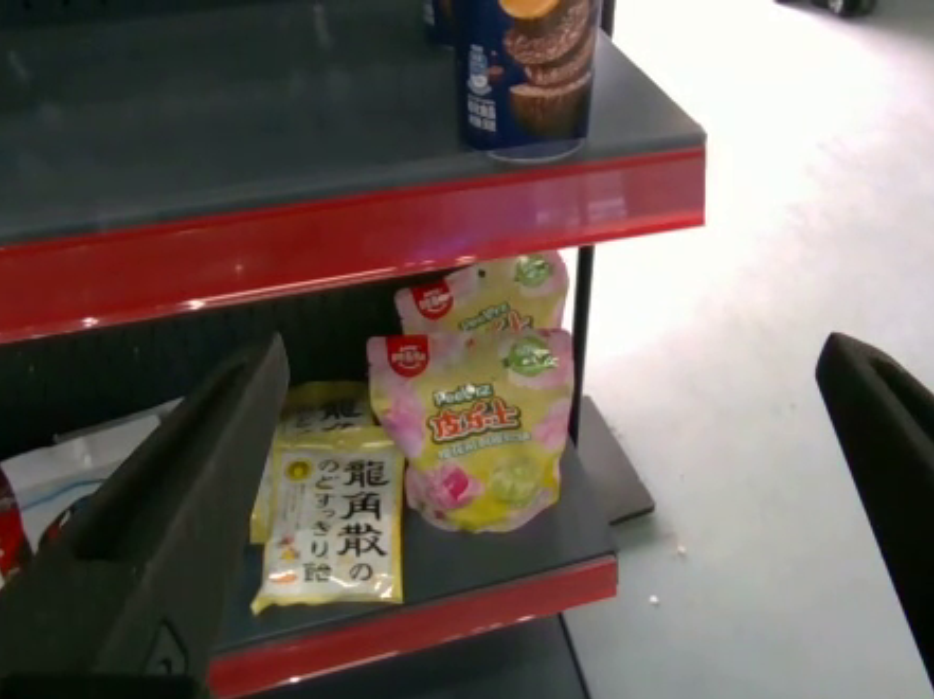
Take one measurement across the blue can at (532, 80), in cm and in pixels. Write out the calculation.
Physical size ≈ 6.2 cm
Endpoints: (458, 80), (591, 80)
Size in pixels = 591 - 458 = 133 px
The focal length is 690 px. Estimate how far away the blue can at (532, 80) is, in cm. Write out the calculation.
Depth = focal length * physical size / size in pixels = 690 * 6.2 / 133 = 32.2 cm
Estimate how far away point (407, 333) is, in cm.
63.4
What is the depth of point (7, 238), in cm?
29.7
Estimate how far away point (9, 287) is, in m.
0.297
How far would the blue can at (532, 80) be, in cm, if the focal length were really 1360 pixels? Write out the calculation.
Depth = focal length * physical size / size in pixels = 1360 * 6.2 / 133 = 63.4 cm
